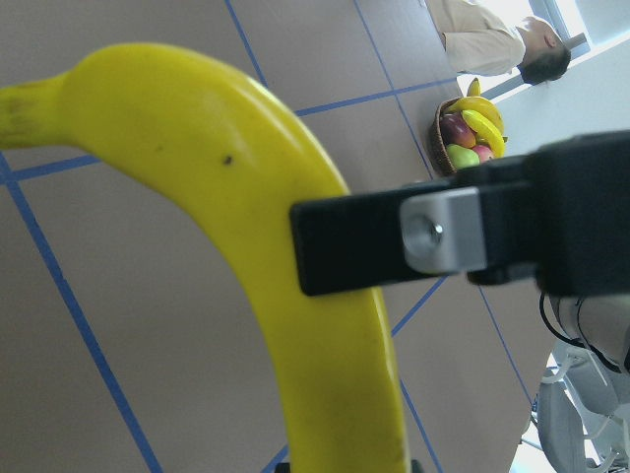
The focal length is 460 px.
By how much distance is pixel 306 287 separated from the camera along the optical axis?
113mm

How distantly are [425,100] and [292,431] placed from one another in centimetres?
108.8

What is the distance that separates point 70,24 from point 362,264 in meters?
0.542

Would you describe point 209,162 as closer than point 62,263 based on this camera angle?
Yes

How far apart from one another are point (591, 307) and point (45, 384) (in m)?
0.552

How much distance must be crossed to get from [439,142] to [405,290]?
394 millimetres

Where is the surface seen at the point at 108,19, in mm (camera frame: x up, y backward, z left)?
(259, -538, 243)

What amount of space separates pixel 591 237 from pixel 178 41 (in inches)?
24.69

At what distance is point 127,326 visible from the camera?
18.08 inches

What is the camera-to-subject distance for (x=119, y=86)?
12.5 centimetres

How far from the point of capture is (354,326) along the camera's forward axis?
0.124 meters

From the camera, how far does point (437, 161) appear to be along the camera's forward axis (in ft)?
3.488

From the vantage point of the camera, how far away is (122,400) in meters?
0.438

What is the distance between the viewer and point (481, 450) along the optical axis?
2.862 feet

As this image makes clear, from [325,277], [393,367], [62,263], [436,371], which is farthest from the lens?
[436,371]

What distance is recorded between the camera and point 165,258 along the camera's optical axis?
20.05 inches

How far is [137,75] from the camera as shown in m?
0.123

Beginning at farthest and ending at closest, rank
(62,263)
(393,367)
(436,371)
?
(436,371), (62,263), (393,367)

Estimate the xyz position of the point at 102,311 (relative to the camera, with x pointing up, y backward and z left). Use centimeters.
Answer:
(-7.2, -44.6, 20.7)

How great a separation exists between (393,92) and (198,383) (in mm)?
757

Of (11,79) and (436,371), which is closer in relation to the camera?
(11,79)

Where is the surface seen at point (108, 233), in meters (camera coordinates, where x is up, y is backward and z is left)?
(0.006, -0.471, 0.213)

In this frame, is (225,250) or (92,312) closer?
(225,250)
